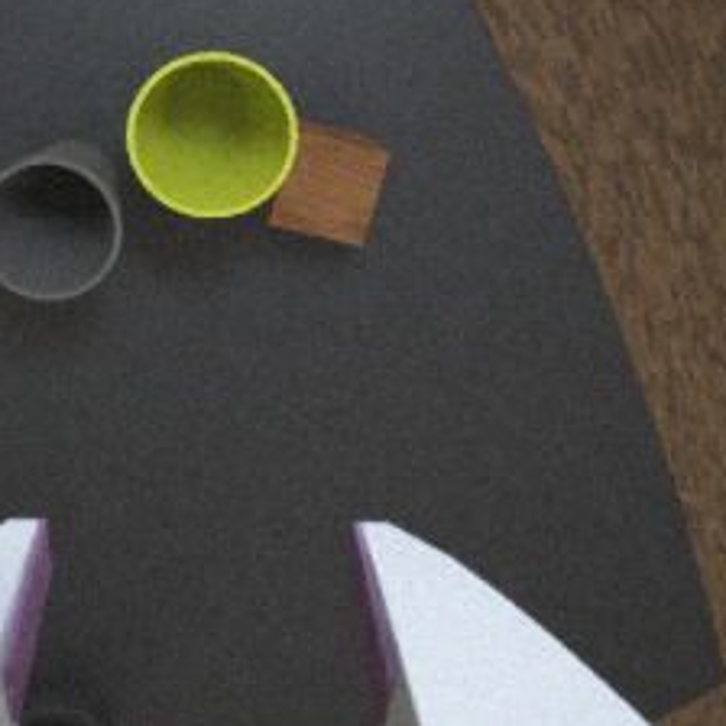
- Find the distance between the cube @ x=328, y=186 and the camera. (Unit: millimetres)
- 451 millimetres
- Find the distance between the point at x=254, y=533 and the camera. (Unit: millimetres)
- 597 millimetres
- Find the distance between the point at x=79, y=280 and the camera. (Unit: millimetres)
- 399 millimetres
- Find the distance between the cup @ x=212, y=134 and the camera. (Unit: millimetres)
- 475 millimetres
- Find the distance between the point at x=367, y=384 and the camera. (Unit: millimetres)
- 564 millimetres
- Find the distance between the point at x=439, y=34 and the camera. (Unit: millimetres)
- 479 millimetres
